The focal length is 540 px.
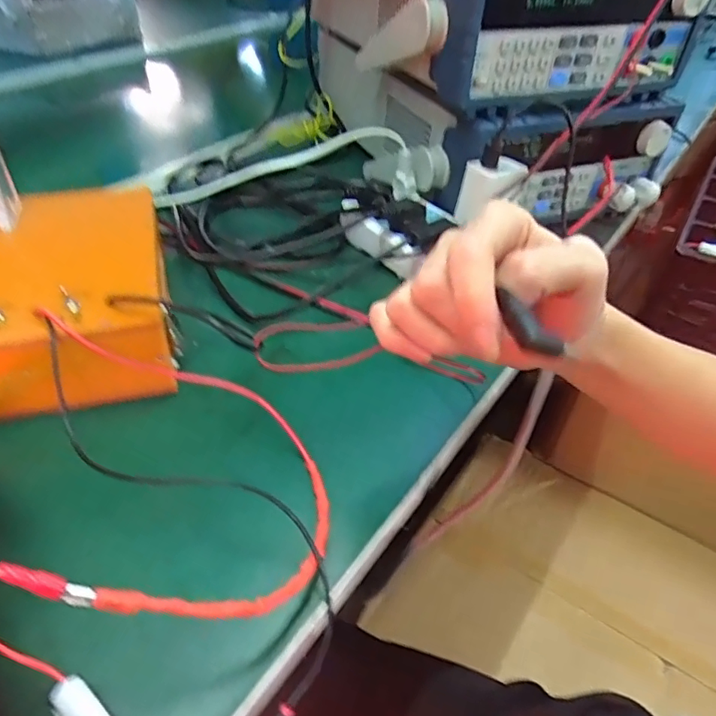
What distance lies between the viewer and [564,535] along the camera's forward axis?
2.818 feet

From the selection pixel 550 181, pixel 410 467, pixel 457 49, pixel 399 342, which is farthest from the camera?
pixel 550 181

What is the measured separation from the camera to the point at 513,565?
778 millimetres

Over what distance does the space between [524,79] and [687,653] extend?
72.4 centimetres

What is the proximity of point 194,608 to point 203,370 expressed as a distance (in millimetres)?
193

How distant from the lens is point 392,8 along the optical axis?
0.488 meters

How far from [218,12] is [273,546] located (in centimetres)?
154.9

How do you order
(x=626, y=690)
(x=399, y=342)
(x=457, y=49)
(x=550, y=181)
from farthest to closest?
(x=626, y=690) → (x=550, y=181) → (x=457, y=49) → (x=399, y=342)

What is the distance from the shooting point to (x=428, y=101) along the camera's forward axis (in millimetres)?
491

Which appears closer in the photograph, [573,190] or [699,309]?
[573,190]

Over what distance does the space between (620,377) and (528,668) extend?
0.544 m

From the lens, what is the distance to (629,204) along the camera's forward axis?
526 mm

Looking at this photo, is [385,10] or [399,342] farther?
[385,10]

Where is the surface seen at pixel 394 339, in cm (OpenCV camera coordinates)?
(1.5, -0.7, 23.2)

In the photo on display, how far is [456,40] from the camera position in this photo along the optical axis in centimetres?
40.8

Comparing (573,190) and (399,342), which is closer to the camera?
(399,342)

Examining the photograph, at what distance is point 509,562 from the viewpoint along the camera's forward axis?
77.7 cm

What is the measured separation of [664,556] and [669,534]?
3.6cm

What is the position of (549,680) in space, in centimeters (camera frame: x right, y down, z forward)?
(23.4, 39.8, 66.0)

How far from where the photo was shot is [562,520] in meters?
0.868

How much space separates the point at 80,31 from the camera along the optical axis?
908mm

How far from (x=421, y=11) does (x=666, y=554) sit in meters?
0.811

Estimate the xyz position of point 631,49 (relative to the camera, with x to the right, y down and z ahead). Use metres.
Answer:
(0.211, -0.238, 0.431)
